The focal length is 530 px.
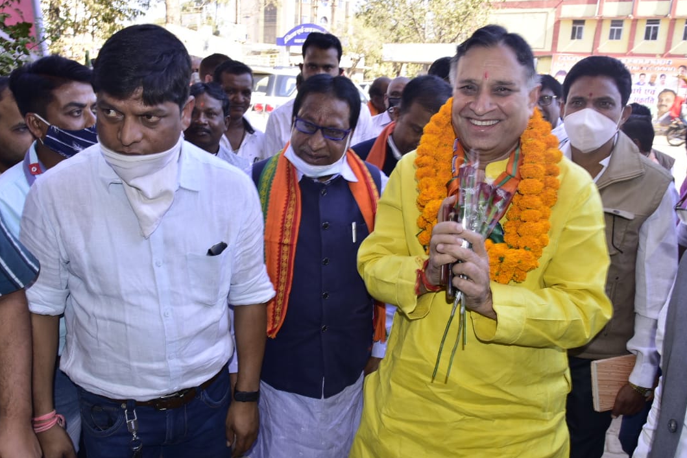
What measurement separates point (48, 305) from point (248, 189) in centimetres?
86

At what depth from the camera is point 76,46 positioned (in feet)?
35.5

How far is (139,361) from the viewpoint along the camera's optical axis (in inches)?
75.8

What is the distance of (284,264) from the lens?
2505mm

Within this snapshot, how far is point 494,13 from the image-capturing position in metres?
32.0

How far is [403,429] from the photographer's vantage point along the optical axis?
2036 millimetres

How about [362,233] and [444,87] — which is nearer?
[362,233]

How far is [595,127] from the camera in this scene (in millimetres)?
2752

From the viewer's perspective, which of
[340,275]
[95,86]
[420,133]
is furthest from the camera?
[420,133]

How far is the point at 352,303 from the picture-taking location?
2.57 m

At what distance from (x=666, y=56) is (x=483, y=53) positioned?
3959 centimetres

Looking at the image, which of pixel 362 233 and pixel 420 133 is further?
pixel 420 133

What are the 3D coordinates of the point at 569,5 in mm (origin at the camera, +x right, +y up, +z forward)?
(14914, 14802, 35583)

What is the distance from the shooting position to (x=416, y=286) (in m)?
1.89

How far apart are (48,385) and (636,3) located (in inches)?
1621

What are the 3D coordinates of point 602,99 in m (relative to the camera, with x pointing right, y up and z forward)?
(1.42, 0.71, 2.97)

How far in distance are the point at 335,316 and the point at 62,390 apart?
1.34 meters

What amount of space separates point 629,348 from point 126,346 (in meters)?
2.23

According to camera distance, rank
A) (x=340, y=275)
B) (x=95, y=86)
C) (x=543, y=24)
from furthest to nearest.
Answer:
(x=543, y=24), (x=340, y=275), (x=95, y=86)

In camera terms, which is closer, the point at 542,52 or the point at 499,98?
the point at 499,98

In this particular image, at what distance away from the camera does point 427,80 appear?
12.1 feet

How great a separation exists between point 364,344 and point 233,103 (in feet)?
10.9

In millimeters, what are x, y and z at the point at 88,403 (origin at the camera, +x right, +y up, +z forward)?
(-996, -683, 2014)
